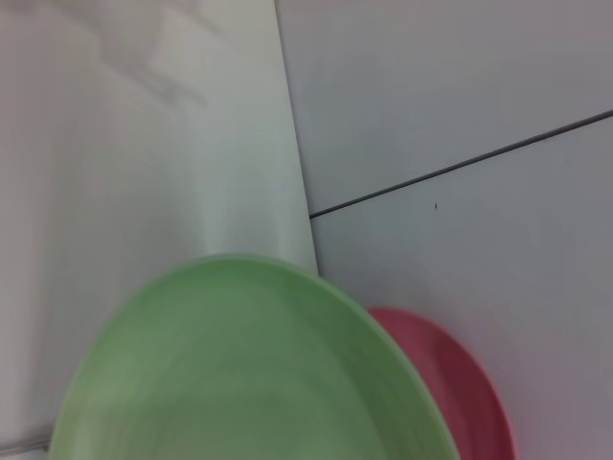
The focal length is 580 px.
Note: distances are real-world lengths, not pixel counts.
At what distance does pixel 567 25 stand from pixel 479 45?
0.064 metres

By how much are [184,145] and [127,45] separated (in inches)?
3.36

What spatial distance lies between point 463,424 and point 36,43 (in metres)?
0.391

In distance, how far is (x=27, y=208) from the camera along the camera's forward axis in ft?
1.217

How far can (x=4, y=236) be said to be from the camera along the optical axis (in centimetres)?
35.8

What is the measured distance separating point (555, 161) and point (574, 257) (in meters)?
0.066

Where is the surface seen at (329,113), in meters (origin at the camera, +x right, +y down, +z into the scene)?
(0.015, -0.110, 0.542)

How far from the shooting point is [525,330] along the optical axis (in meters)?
0.414

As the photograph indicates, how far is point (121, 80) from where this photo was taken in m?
0.441

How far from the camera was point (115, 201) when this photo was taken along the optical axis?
16.34 inches

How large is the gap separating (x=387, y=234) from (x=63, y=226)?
25.5 cm

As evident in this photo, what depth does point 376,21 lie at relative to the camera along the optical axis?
0.497 metres

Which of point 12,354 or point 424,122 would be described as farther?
point 424,122

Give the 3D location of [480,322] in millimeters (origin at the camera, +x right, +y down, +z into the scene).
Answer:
(126, 69, 439)

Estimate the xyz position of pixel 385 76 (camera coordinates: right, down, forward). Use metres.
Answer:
(0.061, -0.131, 0.493)

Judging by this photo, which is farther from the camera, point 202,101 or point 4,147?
point 202,101

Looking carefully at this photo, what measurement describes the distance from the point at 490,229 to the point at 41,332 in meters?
0.313

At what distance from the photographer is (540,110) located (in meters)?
0.399

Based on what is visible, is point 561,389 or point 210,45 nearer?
point 561,389

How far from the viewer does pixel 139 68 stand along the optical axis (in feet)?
1.495

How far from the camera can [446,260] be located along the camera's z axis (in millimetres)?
458
